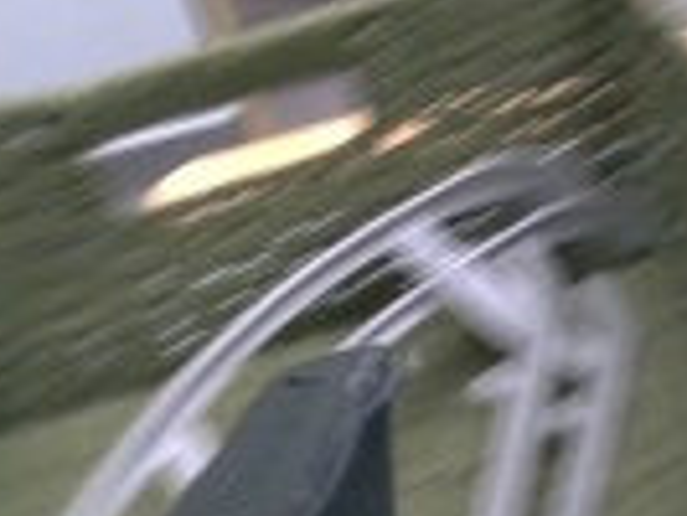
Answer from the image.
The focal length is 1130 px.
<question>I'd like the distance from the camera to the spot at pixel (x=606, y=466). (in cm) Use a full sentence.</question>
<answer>The photo places the spot at pixel (x=606, y=466) at a depth of 32.6 centimetres.</answer>
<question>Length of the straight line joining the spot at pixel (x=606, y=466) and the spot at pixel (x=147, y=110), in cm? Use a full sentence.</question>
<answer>The actual distance between the spot at pixel (x=606, y=466) and the spot at pixel (x=147, y=110) is close to 17.1 centimetres.</answer>
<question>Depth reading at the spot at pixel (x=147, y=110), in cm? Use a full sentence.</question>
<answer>Measured from the camera, the spot at pixel (x=147, y=110) is 34.8 centimetres away.</answer>
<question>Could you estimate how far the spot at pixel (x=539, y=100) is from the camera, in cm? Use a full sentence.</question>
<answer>The photo places the spot at pixel (x=539, y=100) at a depth of 36.9 centimetres.</answer>
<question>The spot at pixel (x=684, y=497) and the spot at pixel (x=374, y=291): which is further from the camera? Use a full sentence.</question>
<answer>Measured from the camera, the farther of the spot at pixel (x=684, y=497) and the spot at pixel (x=374, y=291) is the spot at pixel (x=374, y=291).</answer>
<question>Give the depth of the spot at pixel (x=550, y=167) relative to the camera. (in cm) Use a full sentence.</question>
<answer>The photo places the spot at pixel (x=550, y=167) at a depth of 38.4 centimetres.</answer>
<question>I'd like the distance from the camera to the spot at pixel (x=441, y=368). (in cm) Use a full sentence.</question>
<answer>The range from the camera to the spot at pixel (x=441, y=368) is 37.3 centimetres.</answer>
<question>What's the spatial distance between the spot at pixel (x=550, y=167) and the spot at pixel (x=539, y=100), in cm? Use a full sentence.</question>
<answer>The distance of the spot at pixel (x=550, y=167) from the spot at pixel (x=539, y=100) is about 2.6 centimetres.</answer>
